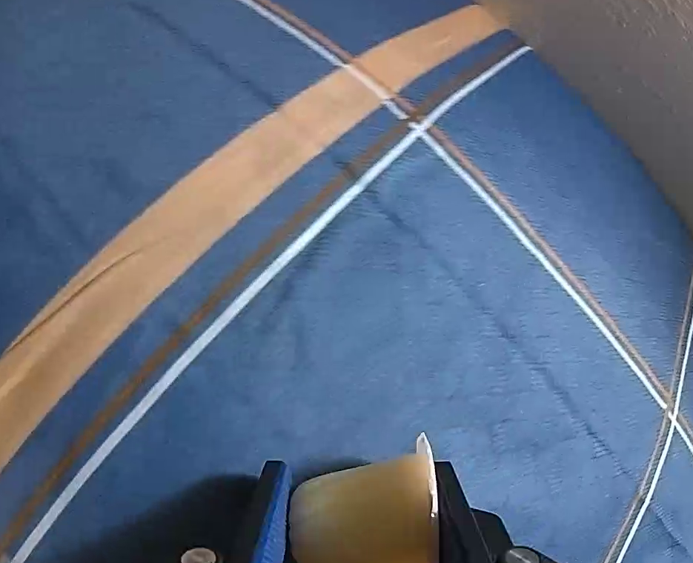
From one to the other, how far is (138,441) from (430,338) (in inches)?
4.07

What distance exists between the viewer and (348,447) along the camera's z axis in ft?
0.446

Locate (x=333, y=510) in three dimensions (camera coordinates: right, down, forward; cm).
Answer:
(-0.3, 5.6, 10.2)

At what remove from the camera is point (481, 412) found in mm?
156

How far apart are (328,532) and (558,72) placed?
0.308 metres

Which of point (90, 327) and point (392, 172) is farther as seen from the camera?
point (392, 172)

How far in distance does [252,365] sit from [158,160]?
0.262 feet

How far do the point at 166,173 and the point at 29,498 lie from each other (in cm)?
11.3

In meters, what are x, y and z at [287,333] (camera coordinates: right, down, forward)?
(-0.018, 0.016, 0.142)

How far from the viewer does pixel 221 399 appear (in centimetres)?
12.8

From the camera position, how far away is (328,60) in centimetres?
19.2

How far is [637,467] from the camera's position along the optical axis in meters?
0.176

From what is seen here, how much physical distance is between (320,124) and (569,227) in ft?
0.427

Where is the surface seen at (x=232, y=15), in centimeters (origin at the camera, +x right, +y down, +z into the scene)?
(-5.3, -12.9, 18.5)

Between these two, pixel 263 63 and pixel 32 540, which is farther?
pixel 263 63

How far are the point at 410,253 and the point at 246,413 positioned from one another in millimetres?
83

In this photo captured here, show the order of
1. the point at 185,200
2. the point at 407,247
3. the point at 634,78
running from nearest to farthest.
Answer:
the point at 185,200 < the point at 407,247 < the point at 634,78

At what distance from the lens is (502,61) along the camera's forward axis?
24.4 centimetres

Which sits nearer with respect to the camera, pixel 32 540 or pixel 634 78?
pixel 32 540

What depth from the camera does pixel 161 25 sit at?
17.1 centimetres

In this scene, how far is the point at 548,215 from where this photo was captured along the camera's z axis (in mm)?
206

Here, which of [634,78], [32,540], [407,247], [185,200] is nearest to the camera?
[32,540]

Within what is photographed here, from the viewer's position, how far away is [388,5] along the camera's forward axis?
0.226m
